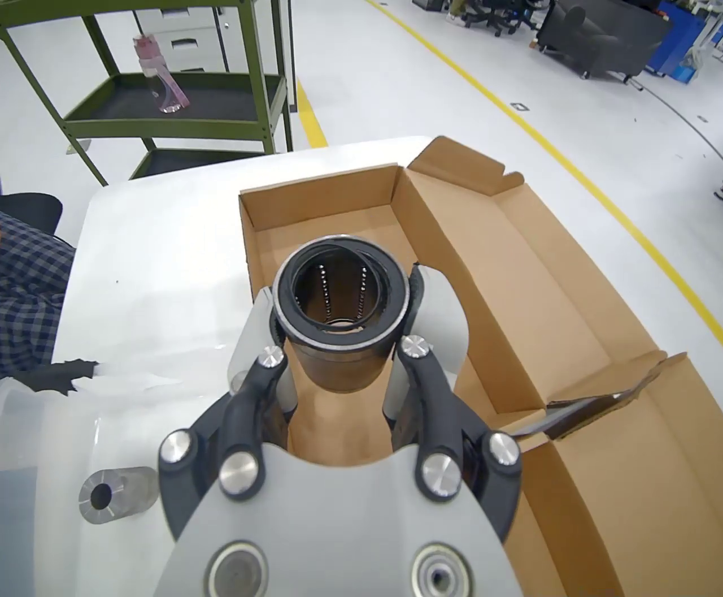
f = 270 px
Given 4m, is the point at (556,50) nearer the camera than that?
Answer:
yes
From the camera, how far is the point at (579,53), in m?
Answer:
2.16m
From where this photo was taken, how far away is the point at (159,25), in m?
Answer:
1.11m
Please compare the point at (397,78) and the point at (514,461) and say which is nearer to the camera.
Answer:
the point at (514,461)
